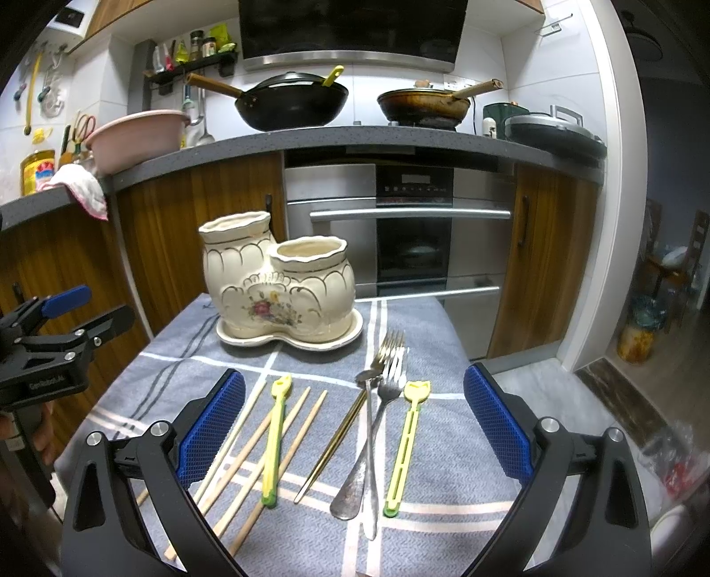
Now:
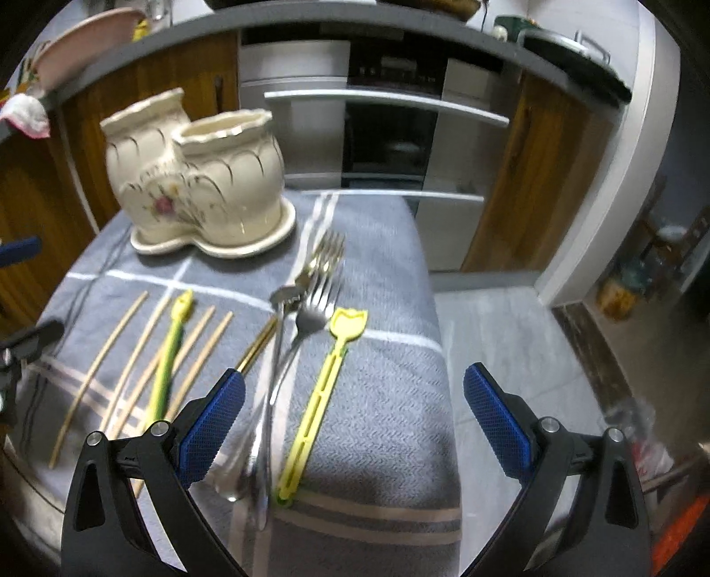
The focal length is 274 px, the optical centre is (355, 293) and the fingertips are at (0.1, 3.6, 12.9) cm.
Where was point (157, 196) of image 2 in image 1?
[256, 300]
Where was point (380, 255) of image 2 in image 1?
[429, 344]
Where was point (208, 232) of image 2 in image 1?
[300, 331]
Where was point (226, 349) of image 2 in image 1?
[327, 416]
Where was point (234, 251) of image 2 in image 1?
[321, 346]
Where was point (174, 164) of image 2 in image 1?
[274, 275]
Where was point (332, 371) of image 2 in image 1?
[413, 421]
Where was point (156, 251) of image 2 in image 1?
[248, 344]
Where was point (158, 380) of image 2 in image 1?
[270, 441]
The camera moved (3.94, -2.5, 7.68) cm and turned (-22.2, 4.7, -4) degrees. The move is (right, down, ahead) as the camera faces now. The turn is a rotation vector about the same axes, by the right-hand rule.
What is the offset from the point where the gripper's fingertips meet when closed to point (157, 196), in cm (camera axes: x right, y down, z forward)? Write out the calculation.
In image 1: (256, 300)
Lens distortion: too large to triangulate
Estimated depth ≈ 17.1 cm
Right of the camera ≈ -16.2 cm
Down from the camera ≈ -7.9 cm
Offset = (right, down, depth) - fingertips = (-16.2, -7.9, 17.1) - (0.1, 3.6, 12.9) = (-16.3, -11.5, 4.2) cm
Between the fingers? no
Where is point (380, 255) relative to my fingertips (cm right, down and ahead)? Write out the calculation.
In image 1: (429, 344)
Lens distortion: too large to triangulate
Estimated depth ≈ 24.5 cm
Right of the camera = (x - centre x) · depth / focal length = (380 - 355) · 24.5 / 274 = 2.2 cm
Down from the camera = (y - centre y) · depth / focal length = (255 - 293) · 24.5 / 274 = -3.4 cm
Offset = (right, down, depth) - fingertips = (2.2, -3.4, 24.5) - (0.1, 3.6, 12.9) = (2.1, -7.0, 11.6) cm
Between the fingers? no
